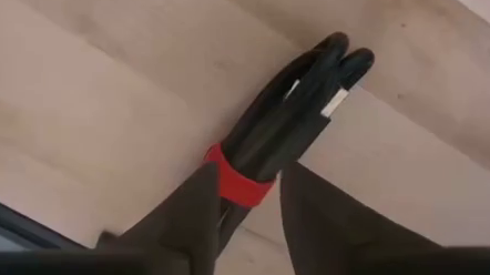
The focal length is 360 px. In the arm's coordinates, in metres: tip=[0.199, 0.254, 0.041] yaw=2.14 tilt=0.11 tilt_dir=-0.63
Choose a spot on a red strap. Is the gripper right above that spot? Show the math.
Red strap: at (244, 191)
Where the gripper would land: (254, 132)
Offset right in the image ≈ -0.003 m
Offset up in the image ≈ -0.024 m
Image right, in the arm's axes = (cos(yaw), sin(yaw)) = (cos(2.14), sin(2.14)) = (-0.539, 0.842)
Image up, in the arm's axes = (-sin(yaw), cos(yaw)) = (-0.842, -0.539)
Move = offset right × image right + offset up × image up = -0.003 × (-0.539, 0.842) + (-0.024) × (-0.842, -0.539) = (0.022, 0.010) m
Target = tip + move = (0.199, 0.254) + (0.022, 0.010) = (0.221, 0.264) m
Length of the move = √(0.022² + 0.010²) = 0.024 m
Lined up (within 0.02 m)? 0.024 ≥ 0.02, so no
